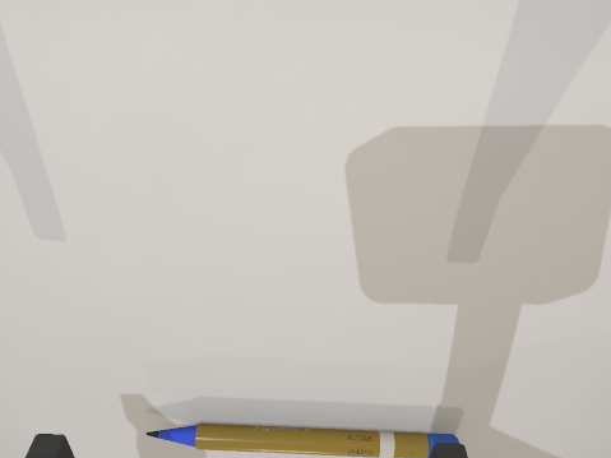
How far forward is the tray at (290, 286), measured from the fingertips along where the gripper points? Report lengths in m. Leave out the unit.
0.028

Is it a move to the right to line the TCP up with the pen?
yes

distance from fingertips to the point at (151, 175)? Report lengths in m. Leave out the unit.
0.069

Left or right: where is the point at (68, 105) relative to the jaws?
left

